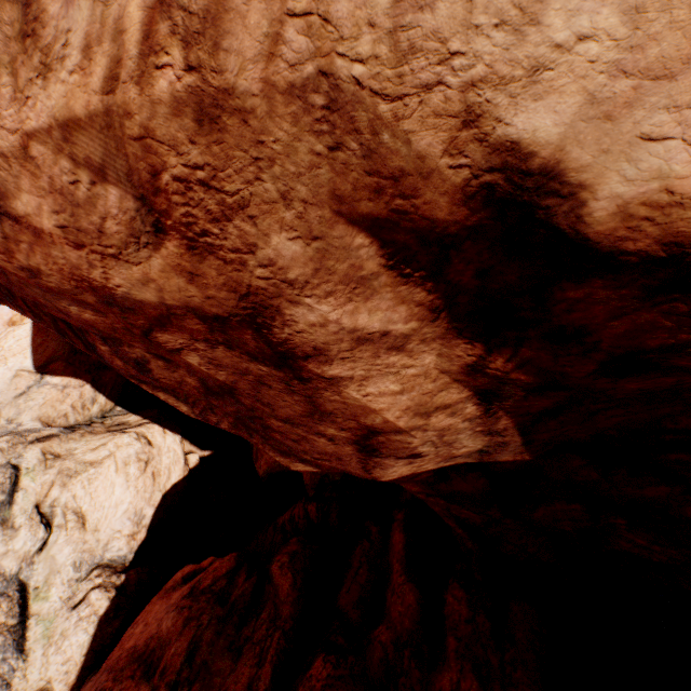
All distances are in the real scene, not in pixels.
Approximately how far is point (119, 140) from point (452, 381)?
261cm

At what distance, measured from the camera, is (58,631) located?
8070mm

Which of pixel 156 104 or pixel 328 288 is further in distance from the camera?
pixel 328 288

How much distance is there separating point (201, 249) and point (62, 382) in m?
11.6

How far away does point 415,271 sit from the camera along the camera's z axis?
205cm

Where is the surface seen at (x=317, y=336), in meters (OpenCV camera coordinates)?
(-0.19, -0.06, 2.39)

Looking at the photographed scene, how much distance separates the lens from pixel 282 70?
4.35ft

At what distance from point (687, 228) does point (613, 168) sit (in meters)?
0.38

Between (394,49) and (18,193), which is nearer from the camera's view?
(394,49)

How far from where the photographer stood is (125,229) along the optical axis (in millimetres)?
1969

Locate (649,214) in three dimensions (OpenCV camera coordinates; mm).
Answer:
(1220, -527, 1387)

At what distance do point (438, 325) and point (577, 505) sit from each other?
3.70 metres

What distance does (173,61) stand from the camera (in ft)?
4.56

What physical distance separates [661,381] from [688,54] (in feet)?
6.22

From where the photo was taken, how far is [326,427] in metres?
3.49

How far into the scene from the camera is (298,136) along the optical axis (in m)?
1.51

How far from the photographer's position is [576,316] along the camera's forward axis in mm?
1904

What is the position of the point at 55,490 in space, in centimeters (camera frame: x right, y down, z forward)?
(-787, 394, 938)

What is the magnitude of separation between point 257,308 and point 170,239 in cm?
63

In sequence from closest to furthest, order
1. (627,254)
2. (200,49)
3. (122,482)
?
(200,49)
(627,254)
(122,482)

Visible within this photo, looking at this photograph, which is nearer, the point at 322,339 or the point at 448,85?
the point at 448,85

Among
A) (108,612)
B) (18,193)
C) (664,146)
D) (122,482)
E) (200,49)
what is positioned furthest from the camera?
(122,482)

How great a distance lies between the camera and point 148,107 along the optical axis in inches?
57.4
